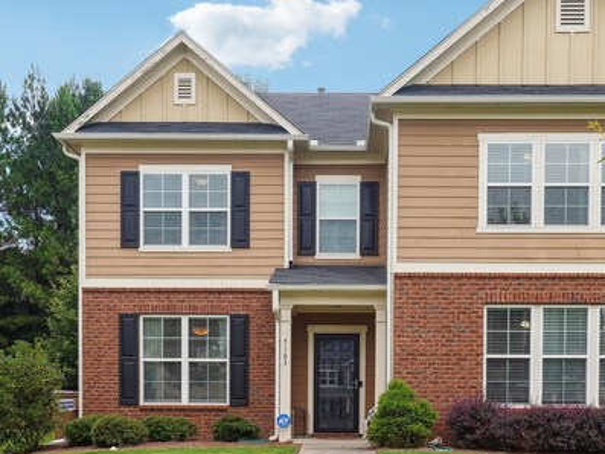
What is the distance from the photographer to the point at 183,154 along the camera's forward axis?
15.5 metres

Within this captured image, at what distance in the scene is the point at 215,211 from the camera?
15484 mm

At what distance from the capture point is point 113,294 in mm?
15501

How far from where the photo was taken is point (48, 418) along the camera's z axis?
14.0 metres

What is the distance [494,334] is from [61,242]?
23.6 meters

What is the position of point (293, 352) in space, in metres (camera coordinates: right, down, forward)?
(-0.18, 2.50, 16.18)

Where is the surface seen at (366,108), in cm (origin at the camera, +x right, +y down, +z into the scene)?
(149, -273, 1880)

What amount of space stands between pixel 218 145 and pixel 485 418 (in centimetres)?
696

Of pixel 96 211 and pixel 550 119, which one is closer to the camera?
pixel 550 119

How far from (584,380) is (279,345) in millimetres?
5300

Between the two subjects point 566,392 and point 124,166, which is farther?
point 124,166

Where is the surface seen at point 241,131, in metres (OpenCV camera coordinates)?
(-1.14, -1.79, 15.40)

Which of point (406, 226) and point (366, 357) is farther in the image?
point (366, 357)

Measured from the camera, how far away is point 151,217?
15542 millimetres

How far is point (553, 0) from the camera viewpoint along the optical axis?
44.2 feet

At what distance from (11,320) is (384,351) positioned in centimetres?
2218

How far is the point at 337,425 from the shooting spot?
1597 centimetres

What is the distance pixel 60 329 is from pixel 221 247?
14.8 m

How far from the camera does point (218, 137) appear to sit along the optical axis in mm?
15115

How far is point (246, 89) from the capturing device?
50.8 ft

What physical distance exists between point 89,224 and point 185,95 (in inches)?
120
